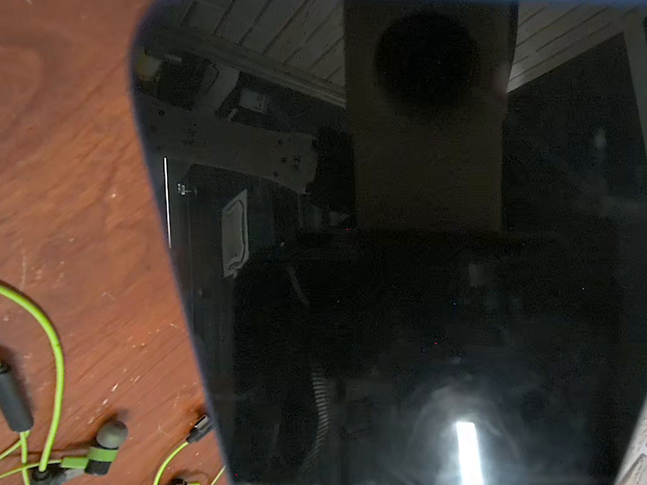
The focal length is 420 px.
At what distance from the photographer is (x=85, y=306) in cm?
19.3

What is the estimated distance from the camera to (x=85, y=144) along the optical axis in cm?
16.3

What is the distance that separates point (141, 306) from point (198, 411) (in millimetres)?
96

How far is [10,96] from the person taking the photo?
5.75 inches

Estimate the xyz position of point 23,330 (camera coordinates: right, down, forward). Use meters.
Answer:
(-0.107, 0.032, 0.183)

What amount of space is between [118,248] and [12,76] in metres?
0.06

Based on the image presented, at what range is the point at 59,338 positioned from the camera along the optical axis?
193mm

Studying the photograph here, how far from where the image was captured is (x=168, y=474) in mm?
288

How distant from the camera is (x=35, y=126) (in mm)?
153

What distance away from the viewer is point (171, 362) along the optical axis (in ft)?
0.78

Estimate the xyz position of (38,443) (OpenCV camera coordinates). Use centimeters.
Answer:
(-12.4, 8.6, 21.4)

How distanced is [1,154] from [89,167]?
22 mm

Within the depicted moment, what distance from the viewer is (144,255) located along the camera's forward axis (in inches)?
7.71

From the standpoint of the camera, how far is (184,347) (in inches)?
9.35

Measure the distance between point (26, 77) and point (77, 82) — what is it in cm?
1.2

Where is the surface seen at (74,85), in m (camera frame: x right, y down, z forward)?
(-0.071, -0.043, 0.153)
